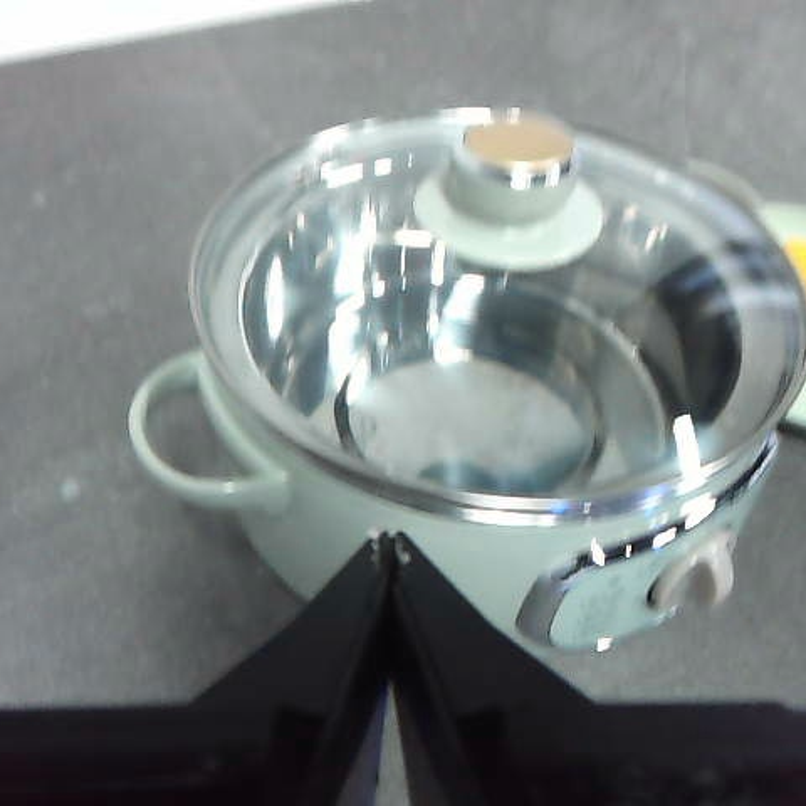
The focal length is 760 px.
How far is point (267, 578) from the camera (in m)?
0.37
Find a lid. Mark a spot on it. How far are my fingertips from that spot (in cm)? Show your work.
Where the fingertips would meet: at (388, 557), depth: about 13.3 cm
Lid: at (556, 368), depth: about 38.2 cm
Forward = object depth - fingertip depth = 38.2 - 13.3 = 24.9 cm
Right of the fingertips: about 8.4 cm
Down from the fingertips: about -4.5 cm
Straight-line distance = sqrt(forward^2 + right^2 + down^2) = sqrt(24.9^2 + 8.4^2 + (-4.5)^2) = 26.7 cm
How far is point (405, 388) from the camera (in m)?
0.38
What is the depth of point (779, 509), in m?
0.40
